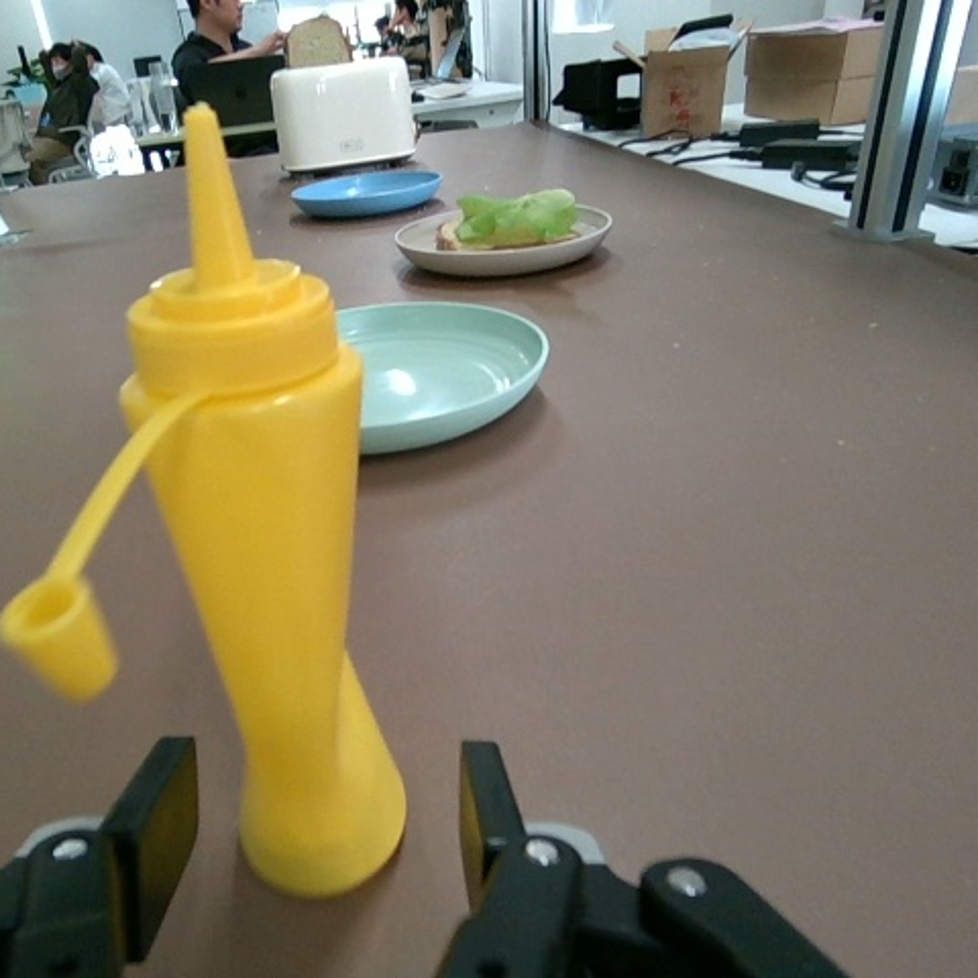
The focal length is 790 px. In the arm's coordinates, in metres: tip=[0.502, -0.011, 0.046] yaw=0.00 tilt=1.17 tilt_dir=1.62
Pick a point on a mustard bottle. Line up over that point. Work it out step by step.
Mustard bottle: pixel (241, 398)
Spot straight below the gripper: (366, 926)
Error right in the picture ≈ -0.003 m
Error up in the picture ≈ 0.010 m
Picture right, in the arm's axes = (cos(yaw), sin(yaw)) = (cos(0.00), sin(0.00)) = (1.000, 0.000)
Picture up, in the arm's axes = (-sin(yaw), cos(yaw)) = (0.000, 1.000)
Move = error right × picture right + error up × picture up = -0.003 × (1.000, 0.000) + 0.010 × (0.000, 1.000) = (-0.003, 0.010) m
Goal = tip + move = (0.502, -0.011) + (-0.003, 0.010) = (0.499, -0.001) m
Distance to move = √((-0.003)² + 0.010²) = 0.010 m
Lined up to begin with (within 0.02 m)? 0.010 < 0.02, so yes
